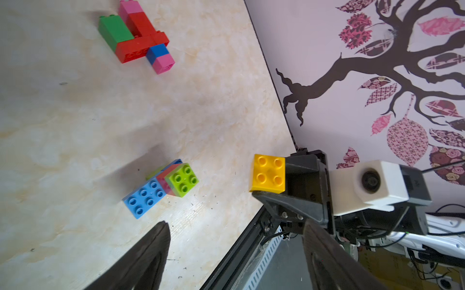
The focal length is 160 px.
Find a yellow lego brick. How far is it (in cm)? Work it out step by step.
Position in the image: (268, 166)
Edge pixels: (251, 172), (284, 175)
Apparent size = sqrt((284 - 251)**2 + (175 - 172)**2) = 33 px
Real size ~ 3.3 cm
Depth = focal length * real size / apparent size = 160 * 3.3 / 33 = 16.0 cm
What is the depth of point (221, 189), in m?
0.40
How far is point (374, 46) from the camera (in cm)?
48.7
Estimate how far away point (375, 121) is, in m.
0.55
